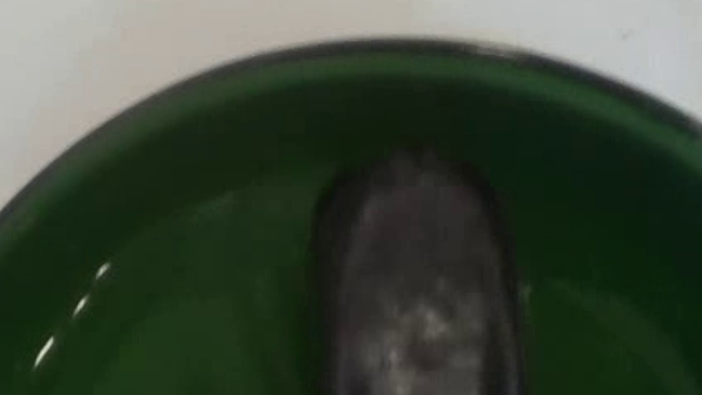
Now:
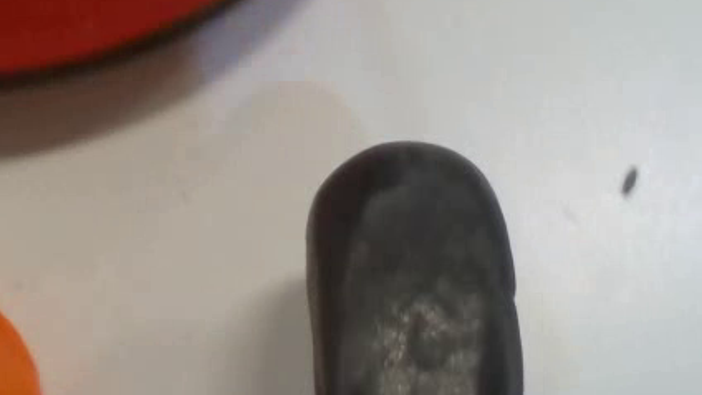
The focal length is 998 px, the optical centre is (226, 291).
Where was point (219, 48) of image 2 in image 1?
out of view
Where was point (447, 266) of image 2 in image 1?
moved
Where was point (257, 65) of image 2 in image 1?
out of view
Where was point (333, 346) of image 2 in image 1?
moved
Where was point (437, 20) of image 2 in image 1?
out of view
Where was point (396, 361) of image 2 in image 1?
moved
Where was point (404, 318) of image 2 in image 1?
moved
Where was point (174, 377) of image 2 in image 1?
out of view
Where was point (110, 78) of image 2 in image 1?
out of view
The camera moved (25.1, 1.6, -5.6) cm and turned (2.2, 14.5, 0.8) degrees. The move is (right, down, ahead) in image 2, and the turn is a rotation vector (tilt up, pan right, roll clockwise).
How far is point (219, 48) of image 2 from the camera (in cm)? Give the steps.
Match in image 1: out of view, so can't triangulate
Depth by eye ≈ 27.3 cm
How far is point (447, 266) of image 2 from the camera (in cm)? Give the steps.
Match in image 1: it moved, so can't triangulate
Depth by eye ≈ 16.8 cm
